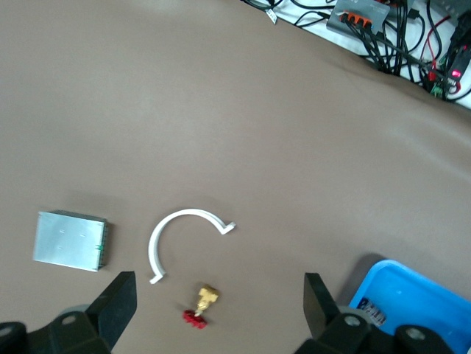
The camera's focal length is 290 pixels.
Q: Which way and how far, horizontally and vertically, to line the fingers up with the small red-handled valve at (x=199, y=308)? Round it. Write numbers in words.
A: Six centimetres to the left, twenty-two centimetres down
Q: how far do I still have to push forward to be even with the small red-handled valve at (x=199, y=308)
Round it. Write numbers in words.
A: Thirty-seven centimetres
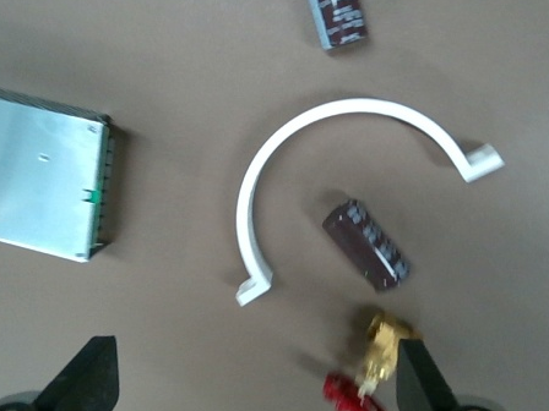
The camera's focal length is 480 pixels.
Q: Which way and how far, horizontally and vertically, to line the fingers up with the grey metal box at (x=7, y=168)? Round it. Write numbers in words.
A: Seventeen centimetres to the left, six centimetres up
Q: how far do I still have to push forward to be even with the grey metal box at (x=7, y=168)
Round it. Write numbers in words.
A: Fifteen centimetres
